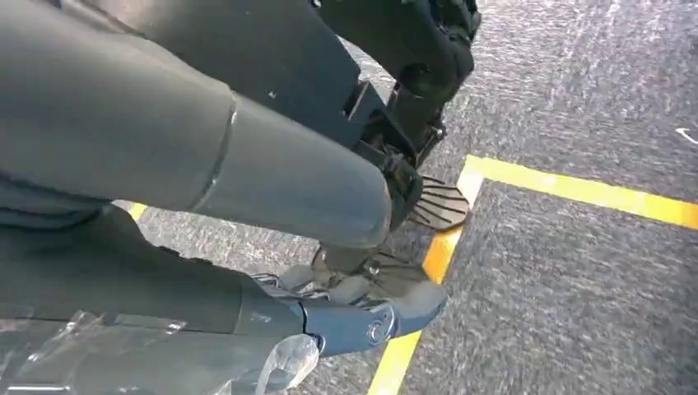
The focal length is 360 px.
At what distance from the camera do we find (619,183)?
666mm

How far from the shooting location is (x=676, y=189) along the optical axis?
0.638 metres

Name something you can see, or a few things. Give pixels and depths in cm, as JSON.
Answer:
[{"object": "floor", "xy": [575, 287], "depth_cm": 62.2}]

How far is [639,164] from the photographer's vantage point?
26.28 inches

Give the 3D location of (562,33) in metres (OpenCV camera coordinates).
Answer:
(0.484, -0.379, 0.801)

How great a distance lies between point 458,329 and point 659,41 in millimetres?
738

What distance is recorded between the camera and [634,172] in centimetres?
66.5

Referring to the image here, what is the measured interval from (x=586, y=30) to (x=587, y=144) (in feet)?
0.952

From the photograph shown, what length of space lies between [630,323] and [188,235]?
90.0 cm

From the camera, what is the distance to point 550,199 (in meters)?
0.682

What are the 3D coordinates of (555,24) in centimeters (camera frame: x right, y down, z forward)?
(47.4, -40.6, 81.3)

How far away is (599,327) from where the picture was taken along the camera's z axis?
594mm

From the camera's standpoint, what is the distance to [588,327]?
0.597 metres

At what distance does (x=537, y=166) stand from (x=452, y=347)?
0.390m

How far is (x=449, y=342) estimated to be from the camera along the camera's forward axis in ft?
2.091
